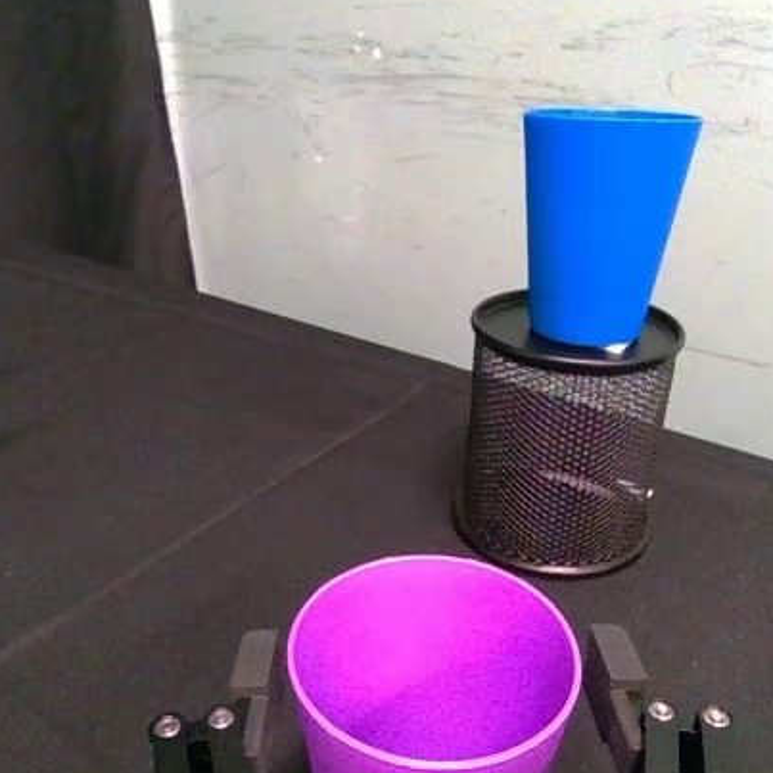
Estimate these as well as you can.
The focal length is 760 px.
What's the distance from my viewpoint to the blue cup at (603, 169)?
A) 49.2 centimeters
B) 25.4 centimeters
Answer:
B
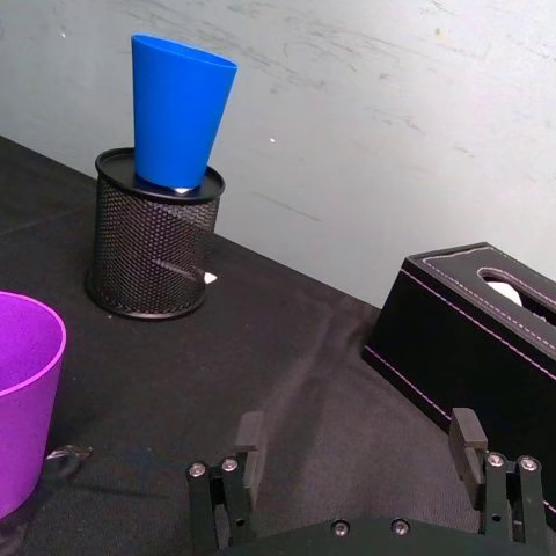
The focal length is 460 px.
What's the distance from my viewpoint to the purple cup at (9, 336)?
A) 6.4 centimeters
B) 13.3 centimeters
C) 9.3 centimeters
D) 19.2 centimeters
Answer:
D
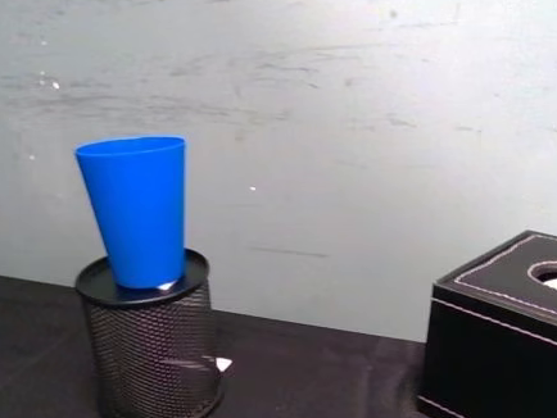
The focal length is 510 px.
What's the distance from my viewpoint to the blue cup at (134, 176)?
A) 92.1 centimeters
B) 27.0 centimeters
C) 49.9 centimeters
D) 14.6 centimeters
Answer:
B
